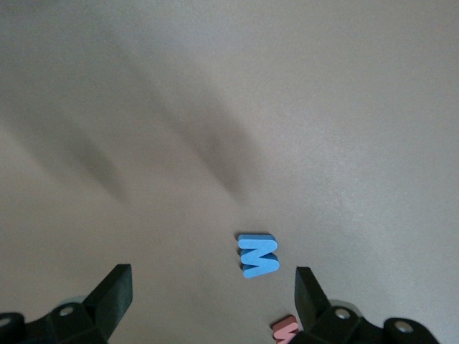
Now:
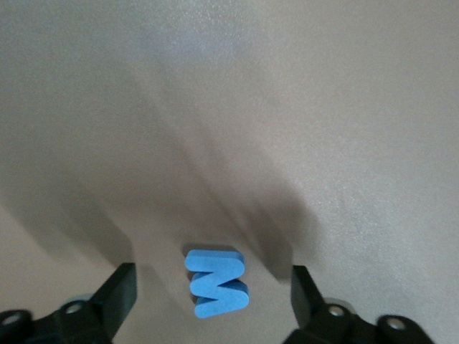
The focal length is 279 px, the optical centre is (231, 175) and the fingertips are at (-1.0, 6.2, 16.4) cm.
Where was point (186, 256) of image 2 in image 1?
[238, 239]
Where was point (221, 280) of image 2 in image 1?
[262, 253]
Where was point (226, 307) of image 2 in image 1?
[264, 270]
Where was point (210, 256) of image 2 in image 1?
[254, 238]
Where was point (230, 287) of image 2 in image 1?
[267, 257]
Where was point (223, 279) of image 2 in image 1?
[263, 253]
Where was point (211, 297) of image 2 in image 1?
[254, 264]
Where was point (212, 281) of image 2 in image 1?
[255, 254]
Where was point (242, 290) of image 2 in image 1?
[274, 259]
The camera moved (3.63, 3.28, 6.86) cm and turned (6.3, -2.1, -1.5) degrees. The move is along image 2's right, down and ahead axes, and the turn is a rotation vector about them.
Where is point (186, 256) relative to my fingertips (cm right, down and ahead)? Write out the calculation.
Match in image 1: (238, 239)
Lens distortion: small
With the camera's turn undone = (238, 239) rotated by (-6.3, 2.1, 1.5) degrees = (247, 273)
Parallax in x = 247 − 186 = 61 px
Pixels from centre = 247 − 231 = 16 px
Depth = (focal length × move right − pixels from centre × move ahead) / parallax = (279 × 3.63 − 16 × 6.86) / 61 = (1012.77 − 109.76) / 61 = 903.01 / 61 = 14.8 cm
Right of the camera = (x − centre x) × depth / focal length = (186 − 231) × 14.8 / 279 = -2.4 cm
Down from the camera = (y − centre y) × depth / focal length = (256 − 175) × 14.8 / 279 = 4.3 cm
Offset = (right, down, depth) − fingertips = (-2.4, 4.3, 14.8) − (-1.0, 6.2, 16.4) = (-1.4, -1.9, -1.6) cm
Between the fingers? no
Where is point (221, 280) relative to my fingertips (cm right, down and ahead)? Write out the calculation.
Match in image 1: (262, 253)
Lens distortion: small
With the camera's turn undone = (262, 253) rotated by (-6.3, 2.1, 1.5) degrees = (271, 289)
Parallax in x = 271 − 221 = 50 px
Pixels from centre = 271 − 231 = 40 px
Depth = (focal length × move right − pixels from centre × move ahead) / parallax = (279 × 3.63 − 40 × 6.86) / 50 = (1012.77 − 274.4) / 50 = 738.37 / 50 = 14.8 cm
Right of the camera = (x − centre x) × depth / focal length = (221 − 231) × 14.8 / 279 = -0.5 cm
Down from the camera = (y − centre y) × depth / focal length = (280 − 175) × 14.8 / 279 = 5.6 cm
Offset = (right, down, depth) − fingertips = (-0.5, 5.6, 14.8) − (-1.0, 6.2, 16.4) = (0.5, -0.6, -1.6) cm
Between the fingers? yes
